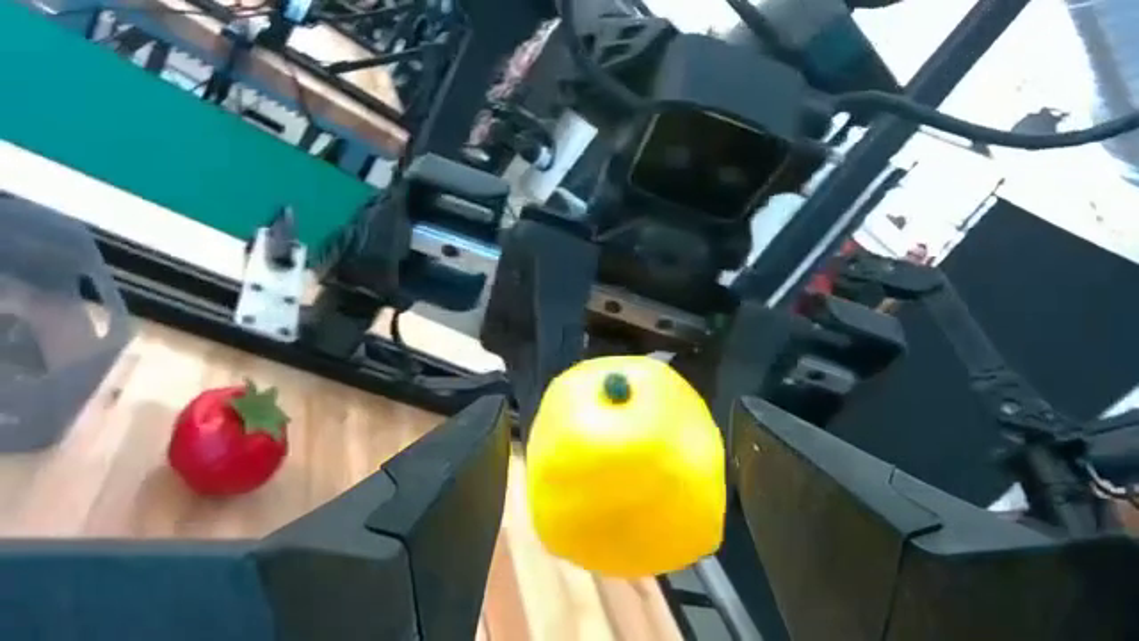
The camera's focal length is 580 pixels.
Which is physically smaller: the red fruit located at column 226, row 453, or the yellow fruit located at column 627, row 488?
The yellow fruit.
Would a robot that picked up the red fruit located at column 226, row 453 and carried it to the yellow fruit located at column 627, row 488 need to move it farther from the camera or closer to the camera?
Closer.
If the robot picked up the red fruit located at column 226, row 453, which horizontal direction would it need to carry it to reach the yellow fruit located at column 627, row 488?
Right.
